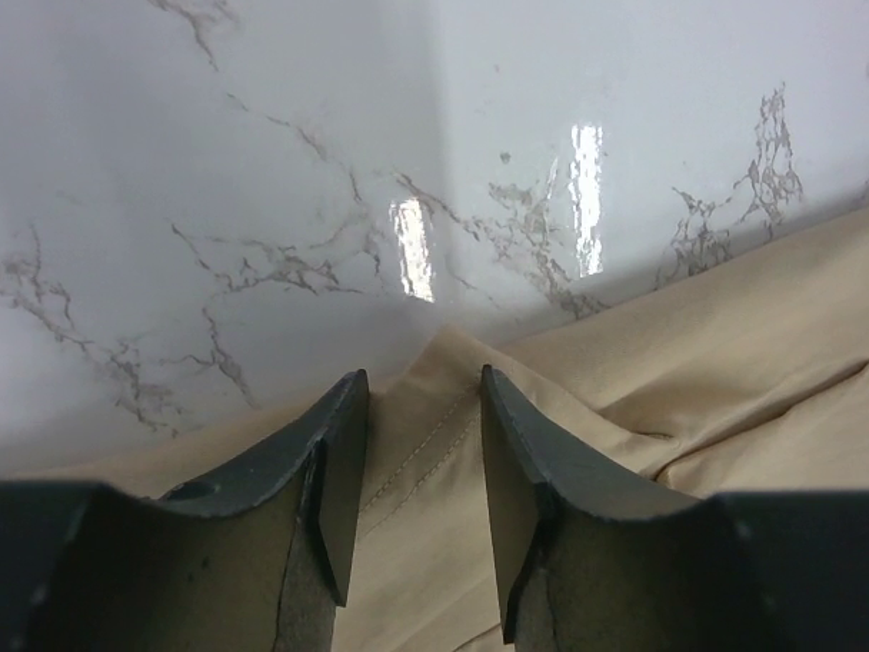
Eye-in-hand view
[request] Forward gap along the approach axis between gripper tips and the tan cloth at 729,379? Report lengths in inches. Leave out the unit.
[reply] 1.6
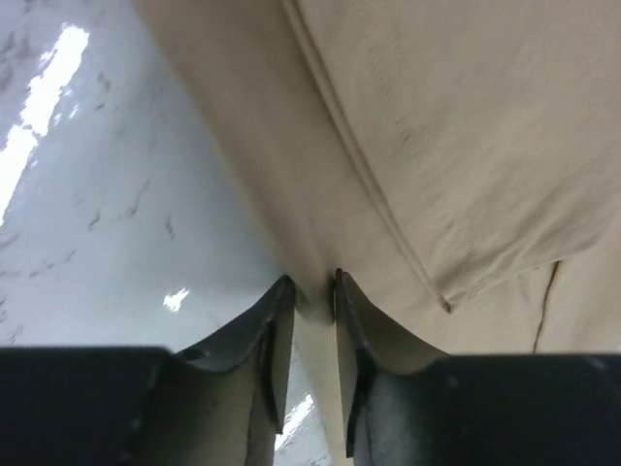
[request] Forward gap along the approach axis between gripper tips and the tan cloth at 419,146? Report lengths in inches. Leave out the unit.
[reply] 1.5
